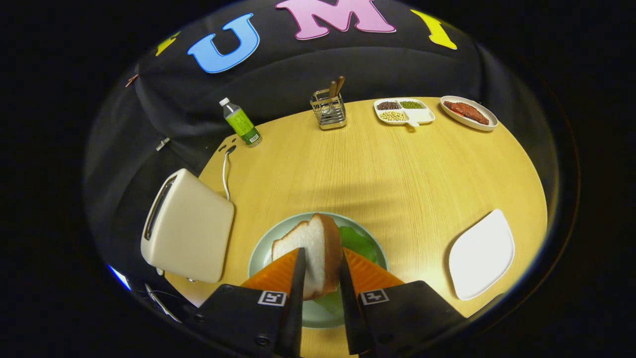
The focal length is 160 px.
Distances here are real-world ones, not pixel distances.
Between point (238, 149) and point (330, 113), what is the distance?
1.216 ft

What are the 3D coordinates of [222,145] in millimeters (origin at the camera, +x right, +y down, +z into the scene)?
(-465, -212, 640)

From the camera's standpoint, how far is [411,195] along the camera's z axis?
0.786 ft

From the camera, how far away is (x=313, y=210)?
0.925 feet

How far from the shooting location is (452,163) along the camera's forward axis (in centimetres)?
23.9

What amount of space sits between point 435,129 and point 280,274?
0.43 metres

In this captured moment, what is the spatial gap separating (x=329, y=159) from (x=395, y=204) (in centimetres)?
17.8

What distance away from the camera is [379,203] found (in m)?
0.25

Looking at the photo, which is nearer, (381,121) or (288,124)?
(381,121)

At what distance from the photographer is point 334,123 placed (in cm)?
39.8

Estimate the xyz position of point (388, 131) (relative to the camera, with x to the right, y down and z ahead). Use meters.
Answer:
(0.158, -0.150, 0.349)

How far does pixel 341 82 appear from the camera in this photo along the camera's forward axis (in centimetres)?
27.2

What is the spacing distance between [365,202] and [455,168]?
0.638 feet

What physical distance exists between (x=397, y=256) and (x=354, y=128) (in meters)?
0.35

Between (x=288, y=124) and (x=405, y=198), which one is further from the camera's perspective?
(x=288, y=124)

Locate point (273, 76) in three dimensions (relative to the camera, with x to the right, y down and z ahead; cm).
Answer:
(-18.2, -46.2, 45.4)

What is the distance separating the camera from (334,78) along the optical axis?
1.509 feet

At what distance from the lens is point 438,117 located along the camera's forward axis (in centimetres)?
32.2

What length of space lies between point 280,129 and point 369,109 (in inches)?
12.09

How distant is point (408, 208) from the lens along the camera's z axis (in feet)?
0.75

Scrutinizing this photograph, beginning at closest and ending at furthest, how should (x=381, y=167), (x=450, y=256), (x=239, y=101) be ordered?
(x=450, y=256) < (x=381, y=167) < (x=239, y=101)

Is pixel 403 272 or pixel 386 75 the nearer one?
pixel 403 272

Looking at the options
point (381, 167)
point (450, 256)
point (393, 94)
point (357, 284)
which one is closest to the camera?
point (357, 284)
